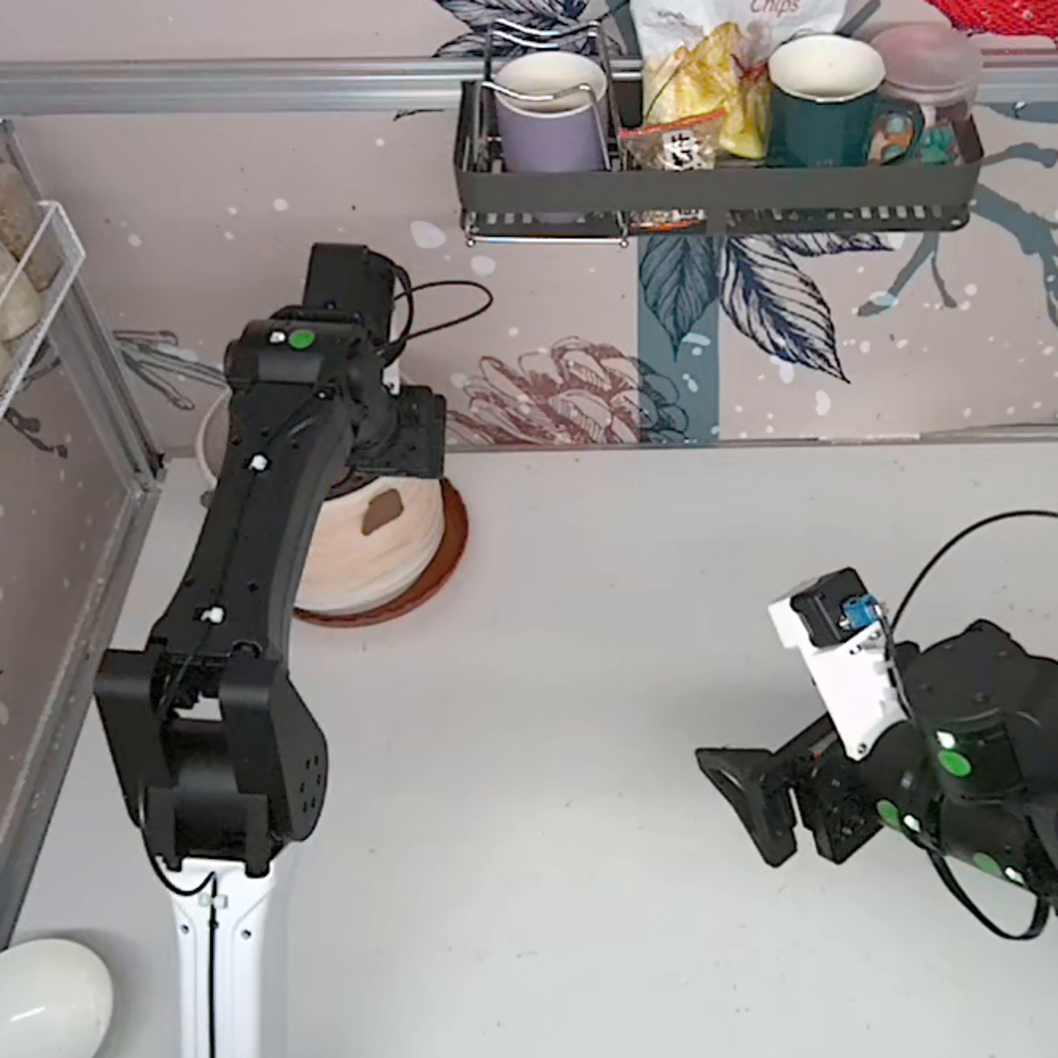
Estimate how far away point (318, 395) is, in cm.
67.6
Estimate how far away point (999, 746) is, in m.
0.498
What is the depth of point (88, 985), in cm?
82.3
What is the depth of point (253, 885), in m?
0.619
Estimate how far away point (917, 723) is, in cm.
51.2
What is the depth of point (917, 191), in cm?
89.1
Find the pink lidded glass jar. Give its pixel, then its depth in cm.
(931, 66), 86.2 cm
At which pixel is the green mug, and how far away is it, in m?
(826, 94), 0.807 m
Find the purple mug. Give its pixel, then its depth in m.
(551, 105), 0.810 m
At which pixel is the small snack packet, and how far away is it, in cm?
(670, 147), 86.0 cm
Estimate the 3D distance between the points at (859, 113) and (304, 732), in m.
0.572
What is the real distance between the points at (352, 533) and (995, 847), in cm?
62.8
